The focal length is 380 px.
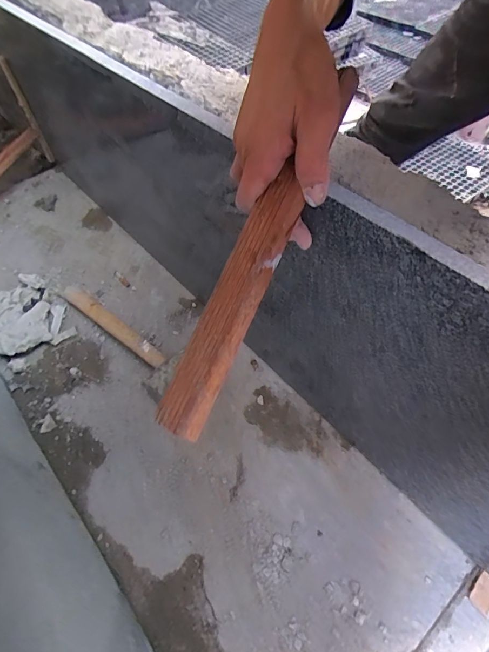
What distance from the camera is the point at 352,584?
0.49 meters

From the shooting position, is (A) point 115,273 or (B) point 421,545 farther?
(A) point 115,273

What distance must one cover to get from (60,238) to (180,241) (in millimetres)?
276

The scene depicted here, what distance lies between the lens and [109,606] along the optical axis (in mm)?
427

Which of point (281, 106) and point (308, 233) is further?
point (308, 233)

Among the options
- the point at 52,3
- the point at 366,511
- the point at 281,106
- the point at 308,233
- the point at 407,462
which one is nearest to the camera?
the point at 281,106

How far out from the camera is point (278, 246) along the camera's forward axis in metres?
0.29

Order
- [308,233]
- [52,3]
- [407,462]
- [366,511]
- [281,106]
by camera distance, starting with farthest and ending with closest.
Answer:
[52,3], [366,511], [407,462], [308,233], [281,106]

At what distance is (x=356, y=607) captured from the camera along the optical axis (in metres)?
0.47

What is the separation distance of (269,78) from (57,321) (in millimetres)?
626

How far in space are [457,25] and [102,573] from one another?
2.856ft

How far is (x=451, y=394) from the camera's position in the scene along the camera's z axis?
338 millimetres

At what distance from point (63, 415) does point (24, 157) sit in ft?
2.64

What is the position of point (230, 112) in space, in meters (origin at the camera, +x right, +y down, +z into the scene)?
(-0.017, -0.263, 0.472)

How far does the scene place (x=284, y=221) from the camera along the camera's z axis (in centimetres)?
28.7

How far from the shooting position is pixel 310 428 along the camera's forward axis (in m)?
0.61

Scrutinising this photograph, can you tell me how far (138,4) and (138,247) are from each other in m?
1.08

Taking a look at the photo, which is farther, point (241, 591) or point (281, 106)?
point (241, 591)

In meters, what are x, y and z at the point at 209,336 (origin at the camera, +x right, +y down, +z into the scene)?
(-0.026, 0.008, 0.278)

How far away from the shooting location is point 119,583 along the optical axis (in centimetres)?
49.6

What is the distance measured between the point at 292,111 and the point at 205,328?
167 mm

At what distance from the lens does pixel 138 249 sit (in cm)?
86.2

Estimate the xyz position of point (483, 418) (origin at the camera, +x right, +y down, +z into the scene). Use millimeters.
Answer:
(208, 81, 324)
